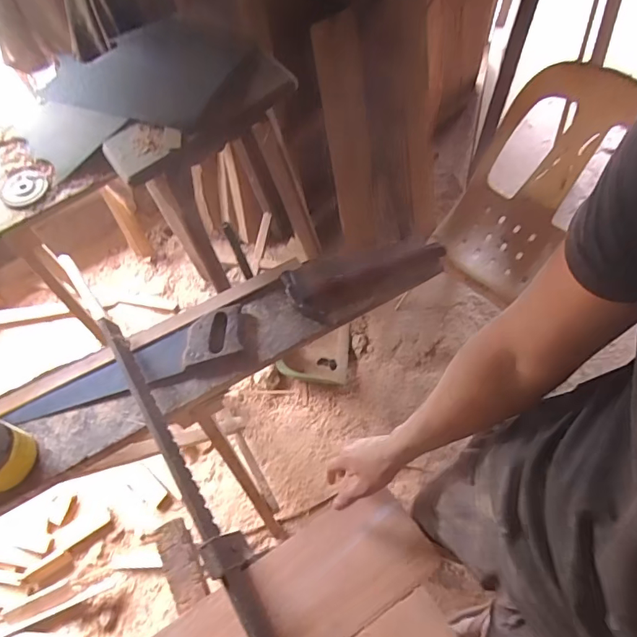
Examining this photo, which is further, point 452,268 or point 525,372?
point 452,268

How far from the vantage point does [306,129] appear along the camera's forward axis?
1.433m

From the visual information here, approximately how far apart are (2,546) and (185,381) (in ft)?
3.073

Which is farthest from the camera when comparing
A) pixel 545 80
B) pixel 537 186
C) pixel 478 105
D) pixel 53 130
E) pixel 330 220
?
pixel 478 105

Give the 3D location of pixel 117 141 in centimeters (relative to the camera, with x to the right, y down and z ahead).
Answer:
(-39.0, -34.3, 88.2)

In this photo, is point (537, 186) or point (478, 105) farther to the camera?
point (478, 105)

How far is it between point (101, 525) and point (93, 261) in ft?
3.203

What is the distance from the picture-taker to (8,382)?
165.2cm

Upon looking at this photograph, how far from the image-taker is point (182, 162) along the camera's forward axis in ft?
2.987

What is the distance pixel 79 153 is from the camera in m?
1.018

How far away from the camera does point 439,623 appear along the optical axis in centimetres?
61.0

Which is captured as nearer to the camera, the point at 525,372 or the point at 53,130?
the point at 525,372

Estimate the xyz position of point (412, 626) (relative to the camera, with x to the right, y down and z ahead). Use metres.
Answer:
(0.127, 0.417, 0.603)

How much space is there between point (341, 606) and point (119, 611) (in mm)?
918

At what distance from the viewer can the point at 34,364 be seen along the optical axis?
5.571 ft

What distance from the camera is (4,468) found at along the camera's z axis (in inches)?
27.61

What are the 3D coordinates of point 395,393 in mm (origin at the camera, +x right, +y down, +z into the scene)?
(253, 248, 1493)

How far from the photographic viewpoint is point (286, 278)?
89.4cm

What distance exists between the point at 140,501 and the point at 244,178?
1061 millimetres

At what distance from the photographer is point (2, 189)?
0.878 meters

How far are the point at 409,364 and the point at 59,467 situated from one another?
1105 millimetres

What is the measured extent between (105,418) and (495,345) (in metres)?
0.661

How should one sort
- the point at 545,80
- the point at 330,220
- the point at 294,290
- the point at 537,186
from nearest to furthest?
the point at 294,290 → the point at 545,80 → the point at 537,186 → the point at 330,220
